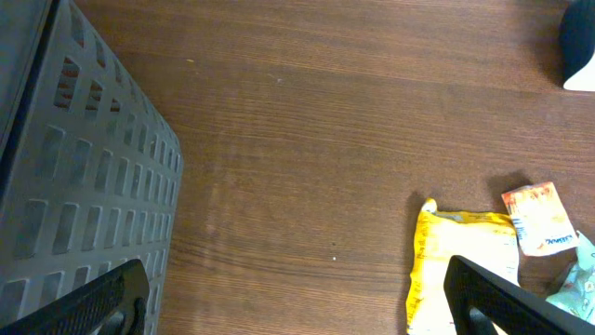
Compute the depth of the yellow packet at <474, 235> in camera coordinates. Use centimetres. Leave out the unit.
34.3
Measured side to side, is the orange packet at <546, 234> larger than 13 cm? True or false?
False
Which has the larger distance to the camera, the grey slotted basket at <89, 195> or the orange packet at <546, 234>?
orange packet
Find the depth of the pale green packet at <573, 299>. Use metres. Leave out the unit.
0.325
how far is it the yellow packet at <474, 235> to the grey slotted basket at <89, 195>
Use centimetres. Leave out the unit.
37.2
